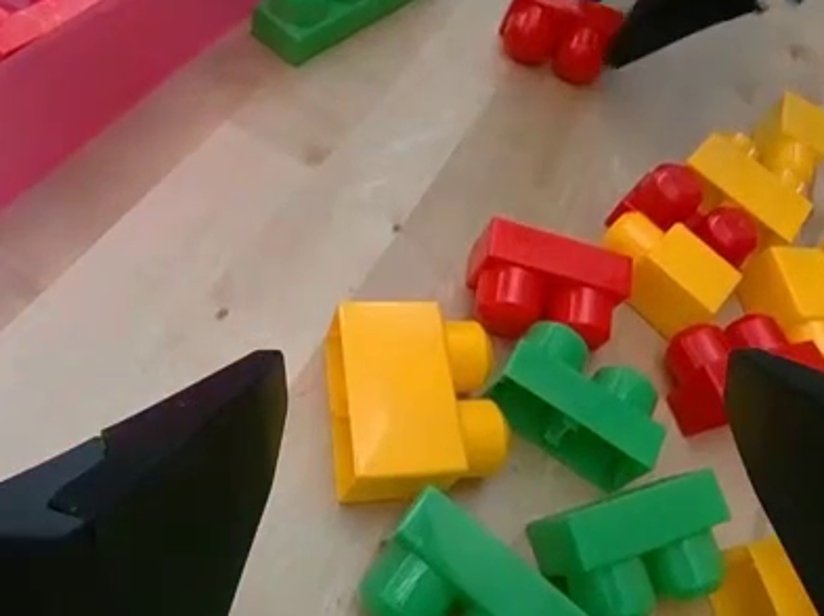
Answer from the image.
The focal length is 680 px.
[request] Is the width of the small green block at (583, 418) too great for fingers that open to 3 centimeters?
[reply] yes
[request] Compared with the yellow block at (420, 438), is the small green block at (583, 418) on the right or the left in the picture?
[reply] right
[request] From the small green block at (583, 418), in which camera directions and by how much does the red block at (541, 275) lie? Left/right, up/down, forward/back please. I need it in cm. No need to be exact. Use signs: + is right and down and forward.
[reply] -1, -5, 3
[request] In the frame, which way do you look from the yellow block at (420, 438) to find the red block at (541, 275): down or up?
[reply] up
